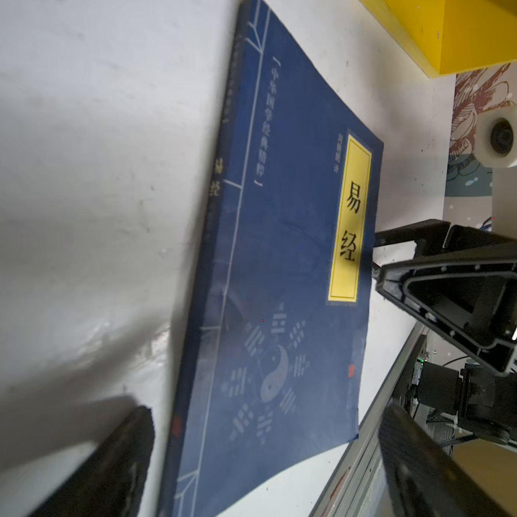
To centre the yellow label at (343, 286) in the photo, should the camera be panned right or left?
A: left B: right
B
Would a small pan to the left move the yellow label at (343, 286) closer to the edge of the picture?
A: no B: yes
B
